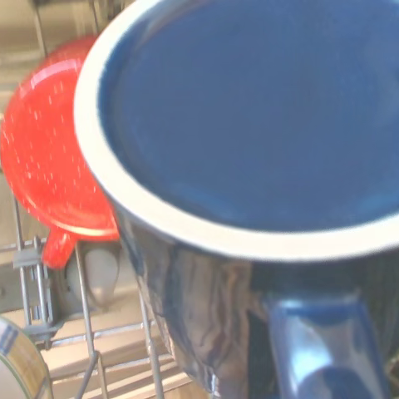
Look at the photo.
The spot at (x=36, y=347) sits 24.7 centimetres from the camera.
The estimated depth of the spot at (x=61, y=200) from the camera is 21.6 centimetres.
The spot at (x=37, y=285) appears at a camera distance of 28.5 centimetres.
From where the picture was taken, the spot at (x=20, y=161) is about 20.8 centimetres away.
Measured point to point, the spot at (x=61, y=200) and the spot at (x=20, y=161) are 2.4 centimetres apart.
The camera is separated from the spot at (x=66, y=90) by 20.1 centimetres.
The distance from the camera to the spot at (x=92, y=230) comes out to 22.0 centimetres.
